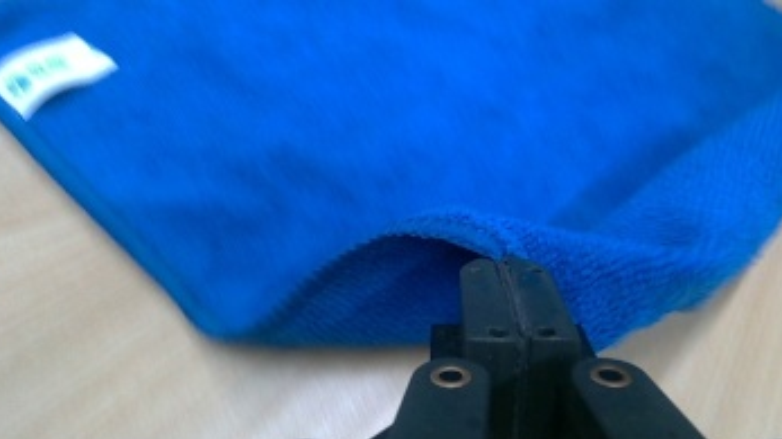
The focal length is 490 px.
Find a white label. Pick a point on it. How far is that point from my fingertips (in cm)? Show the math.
Where the fingertips would meet: at (490, 302), depth ≈ 11.4 cm
White label: at (59, 64), depth ≈ 16.9 cm
Ahead = object depth - fingertip depth = 16.9 - 11.4 = 5.5 cm
Right of the fingertips ≈ -14.5 cm
Down from the fingertips ≈ -7.9 cm
Total distance = √(ahead² + right² + down²) = √(5.5² + (-14.5)² + (-7.9)²) = 17.4 cm
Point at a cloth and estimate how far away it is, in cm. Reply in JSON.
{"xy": [316, 149], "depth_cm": 16.6}
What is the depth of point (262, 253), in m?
0.14
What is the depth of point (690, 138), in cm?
19.2
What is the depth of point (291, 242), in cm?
14.8
